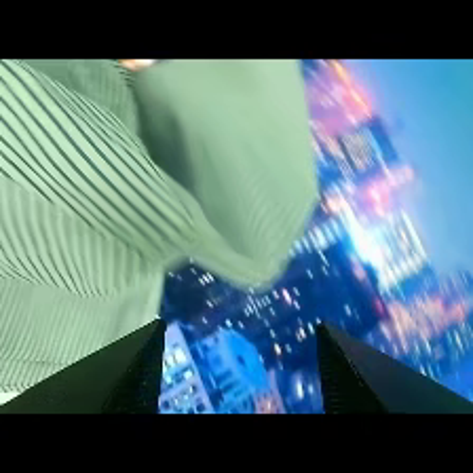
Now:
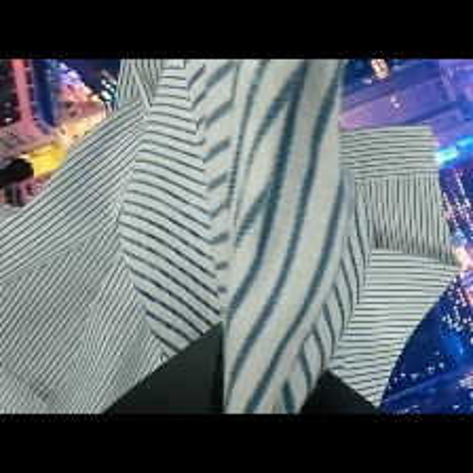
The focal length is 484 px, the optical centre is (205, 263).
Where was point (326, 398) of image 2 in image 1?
on the gripper
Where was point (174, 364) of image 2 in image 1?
on the gripper
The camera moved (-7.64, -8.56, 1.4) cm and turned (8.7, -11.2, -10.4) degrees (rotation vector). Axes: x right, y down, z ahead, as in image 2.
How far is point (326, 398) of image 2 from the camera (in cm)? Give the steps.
In image 1: it moves with the camera, so can't triangulate
Depth by eye ≈ 10.7 cm
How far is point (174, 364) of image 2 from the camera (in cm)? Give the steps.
In image 1: it moves with the camera, so can't triangulate
Depth by eye ≈ 12.7 cm
